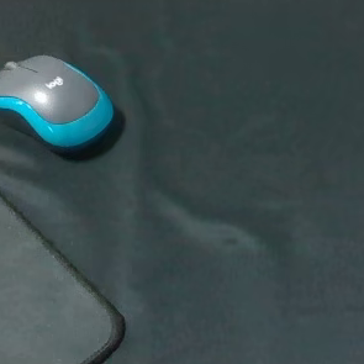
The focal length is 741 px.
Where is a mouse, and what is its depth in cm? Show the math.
Pixel: (47, 100)
Opposite edges: (1, 69), (105, 131)
Apparent span = sqrt((105 - 1)**2 + (131 - 69)**2) = 121 px
Actual span ~ 8.2 cm
Distance = focal length * actual span / apparent span = 741 * 8.2 / 121 = 50.2 cm
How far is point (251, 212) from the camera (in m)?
0.451
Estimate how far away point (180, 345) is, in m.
0.394
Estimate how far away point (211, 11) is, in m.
0.587
